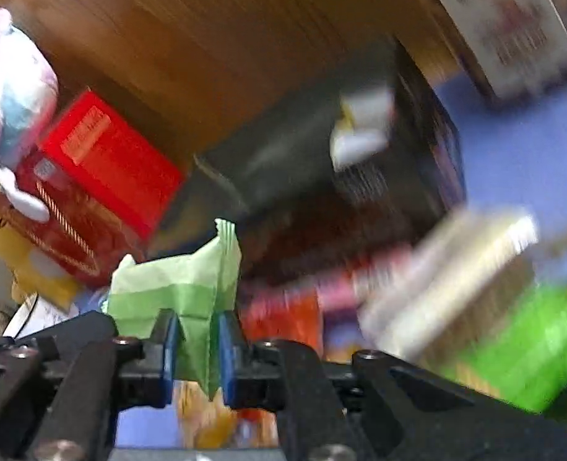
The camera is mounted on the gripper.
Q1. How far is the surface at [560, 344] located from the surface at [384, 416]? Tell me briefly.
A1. Measured in 3D, the distance from the surface at [560, 344] to the surface at [384, 416] is 0.097 metres.

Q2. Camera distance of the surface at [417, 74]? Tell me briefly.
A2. The surface at [417, 74] has a depth from the camera of 0.276 metres.

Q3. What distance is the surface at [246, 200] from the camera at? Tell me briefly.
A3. The depth of the surface at [246, 200] is 0.266 metres.

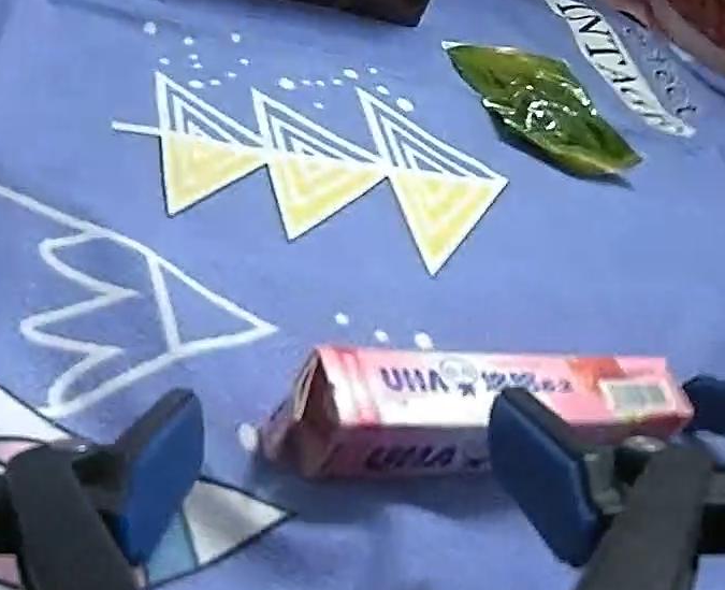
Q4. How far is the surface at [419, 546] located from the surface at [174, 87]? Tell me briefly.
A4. Measured in 3D, the distance from the surface at [419, 546] to the surface at [174, 87] is 0.170 metres.

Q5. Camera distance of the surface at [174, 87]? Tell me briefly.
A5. The surface at [174, 87] has a depth from the camera of 0.261 metres.

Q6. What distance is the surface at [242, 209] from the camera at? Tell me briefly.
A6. The depth of the surface at [242, 209] is 0.234 metres.

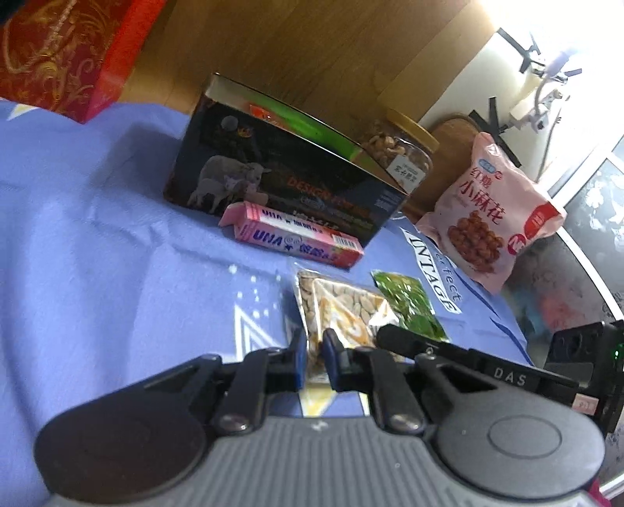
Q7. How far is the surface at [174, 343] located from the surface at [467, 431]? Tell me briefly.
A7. Measured in 3D, the distance from the surface at [174, 343] to the surface at [467, 431] is 0.130 metres.

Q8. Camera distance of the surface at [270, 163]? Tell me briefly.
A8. The surface at [270, 163] has a depth from the camera of 0.197 metres.

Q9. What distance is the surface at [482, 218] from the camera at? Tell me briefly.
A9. The depth of the surface at [482, 218] is 0.448 metres.

